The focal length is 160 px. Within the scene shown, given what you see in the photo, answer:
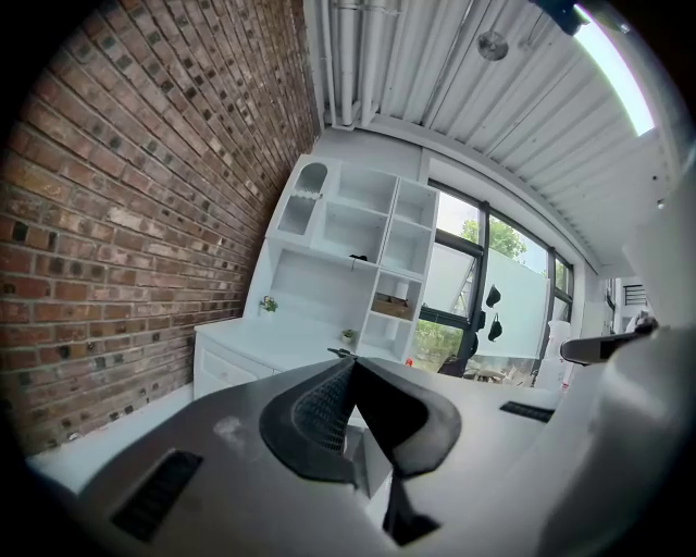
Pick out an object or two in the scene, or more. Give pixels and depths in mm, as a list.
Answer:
- clip [339, 351]: 770 mm

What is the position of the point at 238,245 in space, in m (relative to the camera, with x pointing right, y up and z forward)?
(-0.656, 0.192, 0.841)

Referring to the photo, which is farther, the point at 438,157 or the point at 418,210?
the point at 438,157

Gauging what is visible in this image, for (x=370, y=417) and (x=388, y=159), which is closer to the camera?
(x=370, y=417)

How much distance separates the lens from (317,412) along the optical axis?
6.5 cm

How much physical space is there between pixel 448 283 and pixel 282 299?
163.2cm

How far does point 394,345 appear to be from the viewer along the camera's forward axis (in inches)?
41.05

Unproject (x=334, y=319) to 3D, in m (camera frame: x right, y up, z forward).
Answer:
(-0.125, -0.301, 1.178)

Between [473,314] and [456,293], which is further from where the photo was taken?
[456,293]

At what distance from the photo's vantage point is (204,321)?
68.1 centimetres

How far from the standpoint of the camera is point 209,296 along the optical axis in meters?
0.694

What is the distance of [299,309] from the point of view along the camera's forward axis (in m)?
1.181

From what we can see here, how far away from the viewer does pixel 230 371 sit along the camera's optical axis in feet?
1.635

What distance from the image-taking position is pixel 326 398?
0.074m

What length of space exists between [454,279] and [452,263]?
0.551ft

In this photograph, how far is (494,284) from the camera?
1.589 metres

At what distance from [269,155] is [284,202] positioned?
0.325 metres

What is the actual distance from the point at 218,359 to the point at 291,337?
38.2 cm
